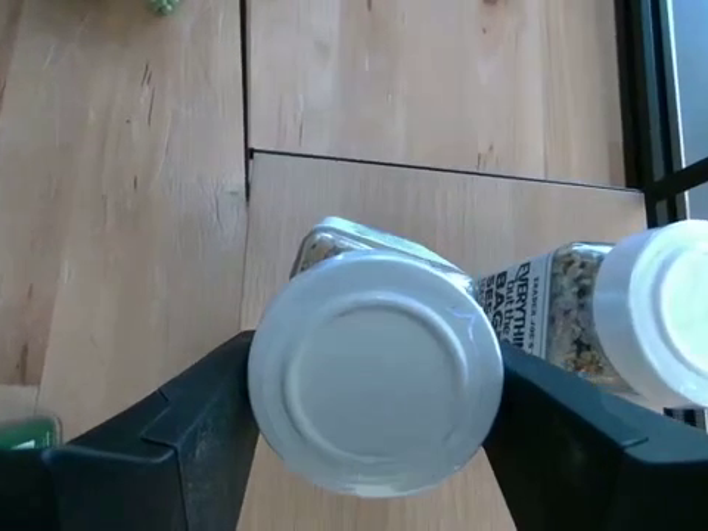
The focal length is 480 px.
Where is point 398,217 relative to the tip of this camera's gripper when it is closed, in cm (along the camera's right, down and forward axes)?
(1.7, -4.1, 11.1)

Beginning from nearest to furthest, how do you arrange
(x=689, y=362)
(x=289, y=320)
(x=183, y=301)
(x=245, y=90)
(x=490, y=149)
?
(x=289, y=320) < (x=689, y=362) < (x=183, y=301) < (x=245, y=90) < (x=490, y=149)

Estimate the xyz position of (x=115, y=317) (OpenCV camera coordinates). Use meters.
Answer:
(-0.118, 0.026, 0.229)

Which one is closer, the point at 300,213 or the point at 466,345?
the point at 466,345

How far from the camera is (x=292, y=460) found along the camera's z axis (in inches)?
3.25

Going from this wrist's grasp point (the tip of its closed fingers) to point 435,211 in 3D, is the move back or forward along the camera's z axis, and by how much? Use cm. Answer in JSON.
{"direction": "forward", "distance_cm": 11.6}

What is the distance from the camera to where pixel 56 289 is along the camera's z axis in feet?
0.74

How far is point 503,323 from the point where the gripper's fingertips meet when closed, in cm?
7.5

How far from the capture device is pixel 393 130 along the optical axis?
280 millimetres

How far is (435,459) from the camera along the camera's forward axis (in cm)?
8.4

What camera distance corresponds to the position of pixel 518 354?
9.2 centimetres

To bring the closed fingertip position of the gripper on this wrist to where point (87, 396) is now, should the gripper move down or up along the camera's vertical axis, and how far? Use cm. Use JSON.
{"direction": "down", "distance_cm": 4.4}

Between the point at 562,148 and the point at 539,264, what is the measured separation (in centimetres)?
17.8

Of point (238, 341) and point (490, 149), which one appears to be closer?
point (238, 341)

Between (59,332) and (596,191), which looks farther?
(596,191)

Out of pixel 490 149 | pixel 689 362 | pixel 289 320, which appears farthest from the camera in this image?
pixel 490 149

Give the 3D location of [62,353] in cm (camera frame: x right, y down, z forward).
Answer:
(-14.1, 4.2, 22.0)

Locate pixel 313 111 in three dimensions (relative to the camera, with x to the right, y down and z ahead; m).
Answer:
(-0.024, -0.088, 0.272)

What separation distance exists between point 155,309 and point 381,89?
0.18 m

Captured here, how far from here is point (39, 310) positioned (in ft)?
0.73

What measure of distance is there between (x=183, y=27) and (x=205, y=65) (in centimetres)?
2.7

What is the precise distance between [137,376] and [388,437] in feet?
0.60

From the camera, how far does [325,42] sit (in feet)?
0.93

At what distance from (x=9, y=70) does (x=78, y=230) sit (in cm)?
9.8

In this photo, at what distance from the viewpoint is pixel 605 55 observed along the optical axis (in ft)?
1.06

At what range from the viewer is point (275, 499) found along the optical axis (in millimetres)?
187

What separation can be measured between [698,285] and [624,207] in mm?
145
